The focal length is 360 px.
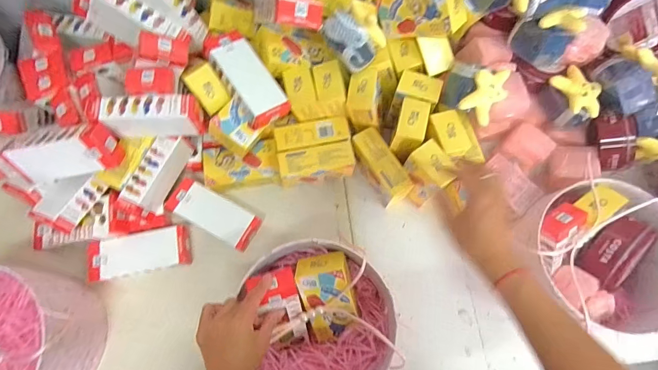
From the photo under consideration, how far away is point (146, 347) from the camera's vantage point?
0.610 m

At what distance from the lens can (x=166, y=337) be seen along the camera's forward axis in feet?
2.021

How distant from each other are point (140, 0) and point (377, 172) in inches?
18.09

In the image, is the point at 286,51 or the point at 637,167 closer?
the point at 286,51

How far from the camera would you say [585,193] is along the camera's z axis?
0.568 metres

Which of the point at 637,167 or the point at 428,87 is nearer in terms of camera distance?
the point at 428,87

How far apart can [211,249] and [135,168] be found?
19.0cm

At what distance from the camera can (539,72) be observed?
657 mm

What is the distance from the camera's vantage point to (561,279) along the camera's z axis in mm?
568

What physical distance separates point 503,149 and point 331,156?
320 mm

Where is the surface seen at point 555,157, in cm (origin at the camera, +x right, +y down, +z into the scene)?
(44.1, -5.3, 70.9)

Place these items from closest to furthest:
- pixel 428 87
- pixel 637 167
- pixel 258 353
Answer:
pixel 258 353 < pixel 428 87 < pixel 637 167

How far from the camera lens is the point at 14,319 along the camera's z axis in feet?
1.792

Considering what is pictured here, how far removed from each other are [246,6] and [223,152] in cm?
25.3

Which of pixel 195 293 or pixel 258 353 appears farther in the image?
pixel 195 293

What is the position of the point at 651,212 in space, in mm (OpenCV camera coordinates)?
(502, 43, 567)

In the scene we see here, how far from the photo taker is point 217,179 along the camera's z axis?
2.123ft

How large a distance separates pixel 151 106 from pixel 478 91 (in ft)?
1.624

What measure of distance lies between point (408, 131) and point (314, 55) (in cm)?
21.3

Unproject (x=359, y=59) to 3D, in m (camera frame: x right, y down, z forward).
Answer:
(0.049, -0.199, 0.576)

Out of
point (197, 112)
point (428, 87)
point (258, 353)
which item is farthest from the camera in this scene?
point (428, 87)

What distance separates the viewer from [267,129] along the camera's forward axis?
0.660 m

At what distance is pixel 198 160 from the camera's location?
675 millimetres
